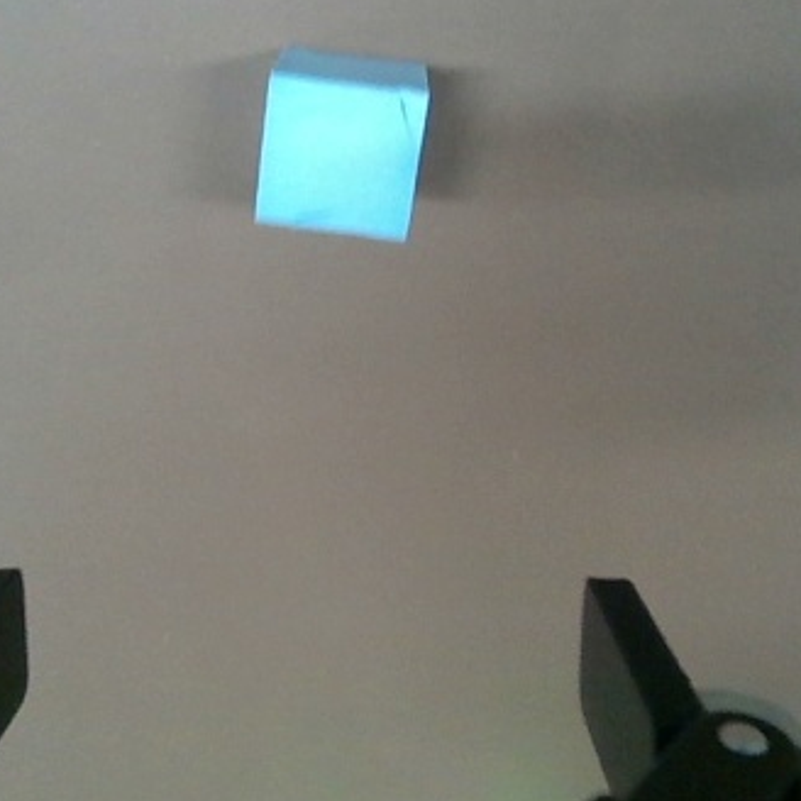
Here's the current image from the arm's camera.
Input: Would moving the gripper 20 inches in its pointing direction leave it still before the blue block? Write 1 for yes and 0 for no.
Output: 0
Input: Shift needed to aim at the blue block, excluding any forward motion in inches?
Output: Right: 0.1 inches, then up: 4.1 inches.
